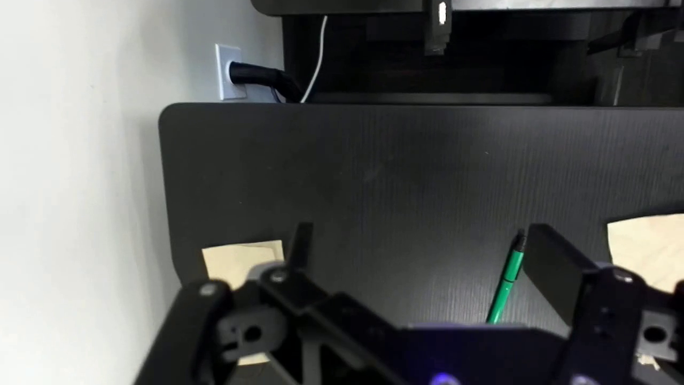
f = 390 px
Depth reading at point (152, 130) in mm?
Answer: about 650 mm
If I'm looking through this camera, how far away is point (444, 106) in mm?
Answer: about 406 mm
camera to point (121, 289) longer than camera to point (615, 182)? Yes or no?
Answer: yes
How far does the camera sit from point (259, 69) in mm?
Answer: about 948 mm
Depth of point (639, 133) from the viewer in mm?
Answer: about 380 mm
need distance point (152, 130) to point (639, 133)
In mm, please.
Answer: about 663 mm
Straight-line distance, point (109, 326) to point (121, 289) in mm?
Answer: about 54 mm
